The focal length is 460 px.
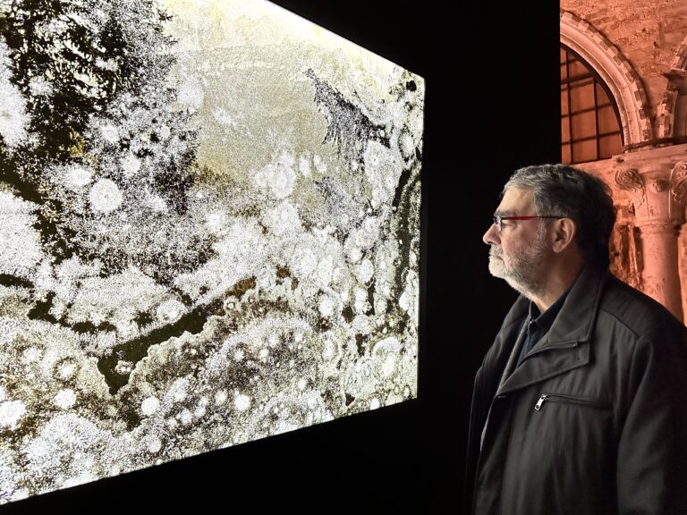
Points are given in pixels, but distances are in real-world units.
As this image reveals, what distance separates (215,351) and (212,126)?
653 millimetres

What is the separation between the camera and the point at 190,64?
1289mm

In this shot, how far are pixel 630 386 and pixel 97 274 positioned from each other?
1340 millimetres

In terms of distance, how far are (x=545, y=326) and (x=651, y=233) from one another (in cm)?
647

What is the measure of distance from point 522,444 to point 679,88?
24.0 feet

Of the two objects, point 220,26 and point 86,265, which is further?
point 220,26

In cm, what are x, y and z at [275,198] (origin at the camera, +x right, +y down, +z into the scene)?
(-22, -19, 149)

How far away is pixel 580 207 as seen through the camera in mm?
1467

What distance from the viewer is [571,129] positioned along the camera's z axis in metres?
8.80

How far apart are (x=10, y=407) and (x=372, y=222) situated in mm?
1255

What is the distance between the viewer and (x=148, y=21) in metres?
1.21

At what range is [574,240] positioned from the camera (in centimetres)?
146

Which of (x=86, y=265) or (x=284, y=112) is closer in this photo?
(x=86, y=265)

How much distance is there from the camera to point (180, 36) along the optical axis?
127 centimetres

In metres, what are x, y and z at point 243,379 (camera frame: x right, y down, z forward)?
(-0.30, 0.37, 1.40)

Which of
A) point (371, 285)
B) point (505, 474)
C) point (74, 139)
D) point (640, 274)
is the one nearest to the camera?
point (74, 139)

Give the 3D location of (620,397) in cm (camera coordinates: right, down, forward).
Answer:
(70, 35, 116)

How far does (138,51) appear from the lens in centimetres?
119

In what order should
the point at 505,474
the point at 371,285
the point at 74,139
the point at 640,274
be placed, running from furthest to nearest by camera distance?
the point at 640,274 → the point at 371,285 → the point at 505,474 → the point at 74,139

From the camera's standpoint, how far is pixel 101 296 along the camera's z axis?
3.69 ft

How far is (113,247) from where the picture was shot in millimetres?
1148

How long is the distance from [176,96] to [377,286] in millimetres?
991
